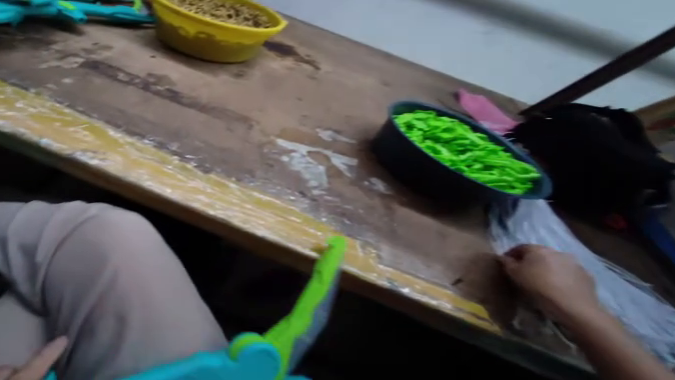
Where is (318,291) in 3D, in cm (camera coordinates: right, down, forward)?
(-2.5, 14.3, 38.1)

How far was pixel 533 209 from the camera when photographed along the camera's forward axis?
0.707 meters

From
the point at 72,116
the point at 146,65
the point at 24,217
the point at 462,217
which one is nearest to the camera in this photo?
the point at 24,217

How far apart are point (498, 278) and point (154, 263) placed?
1.528 feet

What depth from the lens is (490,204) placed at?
707mm

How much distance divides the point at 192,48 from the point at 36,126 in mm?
392

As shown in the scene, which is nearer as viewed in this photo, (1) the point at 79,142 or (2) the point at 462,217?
(1) the point at 79,142

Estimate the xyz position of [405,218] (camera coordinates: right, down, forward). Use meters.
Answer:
(0.093, 0.053, 0.554)

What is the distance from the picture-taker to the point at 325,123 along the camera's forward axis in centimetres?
63.7

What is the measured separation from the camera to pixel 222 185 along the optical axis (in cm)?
38.9

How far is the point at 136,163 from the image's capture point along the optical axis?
1.083ft

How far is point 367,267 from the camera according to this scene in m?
0.438

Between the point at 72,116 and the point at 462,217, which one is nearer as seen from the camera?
the point at 72,116

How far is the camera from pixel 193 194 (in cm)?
35.3

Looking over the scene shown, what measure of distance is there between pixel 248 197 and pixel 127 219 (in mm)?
153

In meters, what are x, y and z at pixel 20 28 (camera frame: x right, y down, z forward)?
(-0.535, -0.371, 0.348)

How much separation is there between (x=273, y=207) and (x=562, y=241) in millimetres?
491

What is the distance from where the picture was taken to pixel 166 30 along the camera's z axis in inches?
19.77

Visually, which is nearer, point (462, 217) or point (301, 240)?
point (301, 240)

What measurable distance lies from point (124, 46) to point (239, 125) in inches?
13.36

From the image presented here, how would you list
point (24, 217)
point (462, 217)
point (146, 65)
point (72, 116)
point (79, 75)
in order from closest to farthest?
point (24, 217) < point (72, 116) < point (79, 75) < point (146, 65) < point (462, 217)

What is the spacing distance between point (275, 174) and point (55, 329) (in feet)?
1.111

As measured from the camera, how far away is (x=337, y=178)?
529 millimetres
